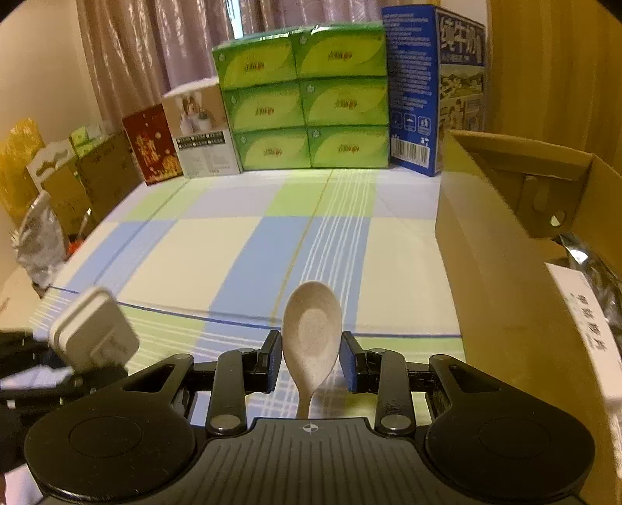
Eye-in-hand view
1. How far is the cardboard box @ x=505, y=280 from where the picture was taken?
About 13.7 centimetres from the camera.
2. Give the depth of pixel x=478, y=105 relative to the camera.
Close to 42.9 centimetres.
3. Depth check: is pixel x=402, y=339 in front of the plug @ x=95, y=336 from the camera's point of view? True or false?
false
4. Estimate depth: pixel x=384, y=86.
35.7 centimetres from the camera.
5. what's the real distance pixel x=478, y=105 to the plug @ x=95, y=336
roughly 65.6 centimetres
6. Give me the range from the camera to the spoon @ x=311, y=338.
Around 14.3 centimetres.
